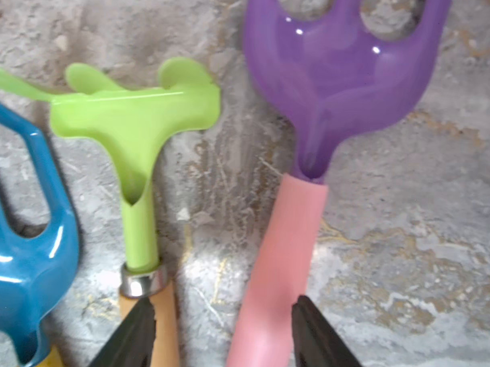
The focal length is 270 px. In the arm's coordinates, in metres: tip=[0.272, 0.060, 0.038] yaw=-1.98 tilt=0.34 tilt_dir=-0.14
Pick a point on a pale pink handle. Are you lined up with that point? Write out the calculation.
Pale pink handle: pixel (261, 344)
Spot straight below the gripper: (233, 264)
Error right in the image ≈ 0.013 m
Error up in the image ≈ -0.022 m
Image right, in the arm's axes = (cos(yaw), sin(yaw)) = (cos(-1.98), sin(-1.98)) = (-0.398, -0.917)
Image up, in the arm's axes = (-sin(yaw), cos(yaw)) = (0.917, -0.398)
Move = error right × image right + error up × image up = 0.013 × (-0.398, -0.917) + (-0.022) × (0.917, -0.398) = (-0.025, -0.003) m
Goal = tip + move = (0.272, 0.060) + (-0.025, -0.003) = (0.247, 0.057) m
Length of the move = √((-0.025)² + (-0.003)²) = 0.025 m
Lined up (within 0.02 m)? 0.025 ≥ 0.02, so no
